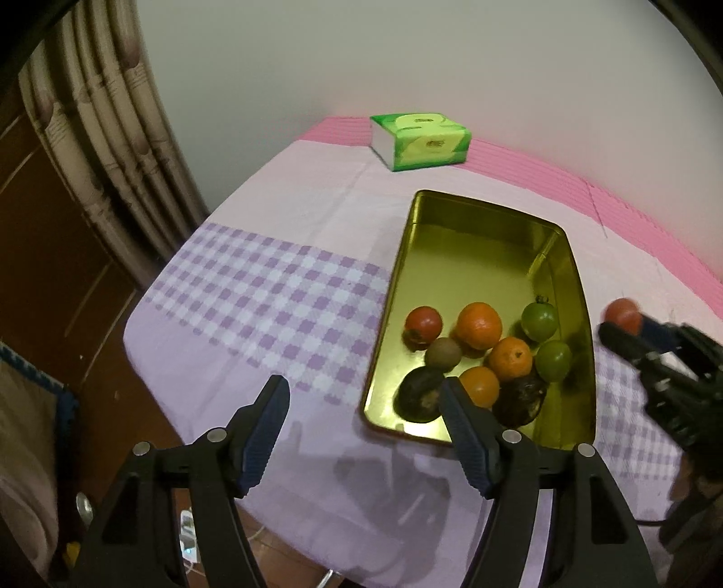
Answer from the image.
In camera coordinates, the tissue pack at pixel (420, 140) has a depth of 33.4 centimeters.
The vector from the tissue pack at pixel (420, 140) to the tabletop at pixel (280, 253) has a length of 24.8 centimeters.
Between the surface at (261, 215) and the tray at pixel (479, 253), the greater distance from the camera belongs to the surface at (261, 215).
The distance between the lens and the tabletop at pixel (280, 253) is 28.7 centimeters.
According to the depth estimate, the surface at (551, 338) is 22.3 centimeters from the camera.
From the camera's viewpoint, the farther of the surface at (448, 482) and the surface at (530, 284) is the surface at (530, 284).
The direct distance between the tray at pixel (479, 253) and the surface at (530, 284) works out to 6.5 centimeters.
